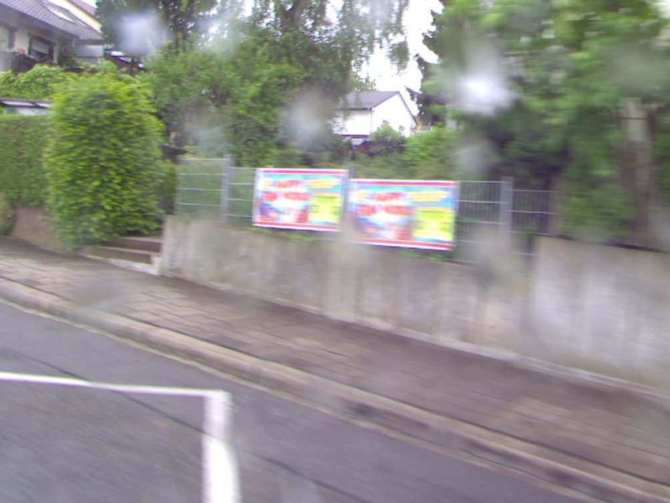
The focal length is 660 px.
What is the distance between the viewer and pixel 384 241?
730 centimetres

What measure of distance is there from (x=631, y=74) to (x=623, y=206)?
111 centimetres

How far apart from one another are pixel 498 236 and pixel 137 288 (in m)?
4.54

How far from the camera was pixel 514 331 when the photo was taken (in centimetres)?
619

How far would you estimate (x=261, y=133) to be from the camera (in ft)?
50.6

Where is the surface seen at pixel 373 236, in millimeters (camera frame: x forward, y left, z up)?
(7391, -444, 166)

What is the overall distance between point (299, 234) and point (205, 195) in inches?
72.6

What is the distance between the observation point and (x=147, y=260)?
32.0 feet

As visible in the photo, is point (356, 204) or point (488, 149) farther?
point (356, 204)

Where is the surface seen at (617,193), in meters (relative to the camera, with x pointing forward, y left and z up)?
(5.43, -2.46, 0.48)

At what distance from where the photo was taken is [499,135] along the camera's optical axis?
6348 mm

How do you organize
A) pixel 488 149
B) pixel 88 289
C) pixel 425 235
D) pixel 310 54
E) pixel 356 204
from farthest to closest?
pixel 310 54 → pixel 88 289 → pixel 356 204 → pixel 425 235 → pixel 488 149

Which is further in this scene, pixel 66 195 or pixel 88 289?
pixel 66 195

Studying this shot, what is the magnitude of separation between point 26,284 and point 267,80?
9.08 m

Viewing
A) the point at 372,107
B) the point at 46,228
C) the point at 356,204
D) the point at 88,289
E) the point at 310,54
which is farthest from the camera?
the point at 372,107

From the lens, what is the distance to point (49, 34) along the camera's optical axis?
29.9 m

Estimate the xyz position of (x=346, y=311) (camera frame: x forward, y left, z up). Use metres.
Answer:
(7.51, -0.16, -0.65)

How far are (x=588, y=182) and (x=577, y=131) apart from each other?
524mm

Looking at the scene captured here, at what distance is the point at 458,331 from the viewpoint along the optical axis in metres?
6.60

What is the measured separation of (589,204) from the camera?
5588mm

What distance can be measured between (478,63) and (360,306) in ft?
9.65

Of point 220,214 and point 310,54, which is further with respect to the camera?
point 310,54

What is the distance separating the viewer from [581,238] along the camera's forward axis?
18.6 feet
